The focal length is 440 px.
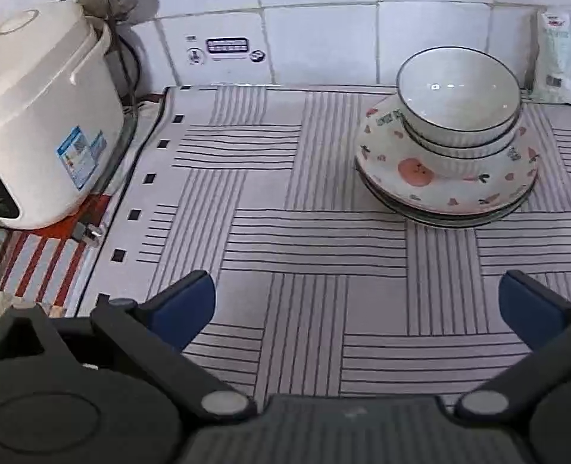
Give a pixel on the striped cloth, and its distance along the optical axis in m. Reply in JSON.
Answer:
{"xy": [288, 232], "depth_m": 0.446}

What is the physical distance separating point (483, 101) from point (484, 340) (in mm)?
218

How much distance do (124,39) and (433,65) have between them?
1.447 ft

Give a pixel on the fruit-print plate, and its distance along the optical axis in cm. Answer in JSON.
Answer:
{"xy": [425, 184], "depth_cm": 43.1}

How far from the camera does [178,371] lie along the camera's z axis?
0.245 feet

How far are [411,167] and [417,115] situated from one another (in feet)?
0.271

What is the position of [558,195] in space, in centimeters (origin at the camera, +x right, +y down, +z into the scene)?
(29.3, -3.3, 41.8)

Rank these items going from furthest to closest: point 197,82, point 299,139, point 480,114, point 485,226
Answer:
point 197,82
point 299,139
point 485,226
point 480,114

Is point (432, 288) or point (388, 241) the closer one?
point (432, 288)

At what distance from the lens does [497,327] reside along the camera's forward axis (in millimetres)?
344

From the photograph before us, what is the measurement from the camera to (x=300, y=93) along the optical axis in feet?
1.920

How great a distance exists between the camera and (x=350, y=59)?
562 millimetres

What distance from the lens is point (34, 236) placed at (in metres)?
0.493

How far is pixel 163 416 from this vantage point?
0.061m

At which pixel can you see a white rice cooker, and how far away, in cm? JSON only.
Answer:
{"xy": [20, 119], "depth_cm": 38.7}

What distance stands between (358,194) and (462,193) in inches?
4.27

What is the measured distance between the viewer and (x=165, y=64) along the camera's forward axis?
0.606 metres

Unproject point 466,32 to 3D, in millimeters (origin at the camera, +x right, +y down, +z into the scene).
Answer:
(230, -255, 500)

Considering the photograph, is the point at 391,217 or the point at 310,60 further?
the point at 310,60

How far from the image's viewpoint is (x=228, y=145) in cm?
53.8
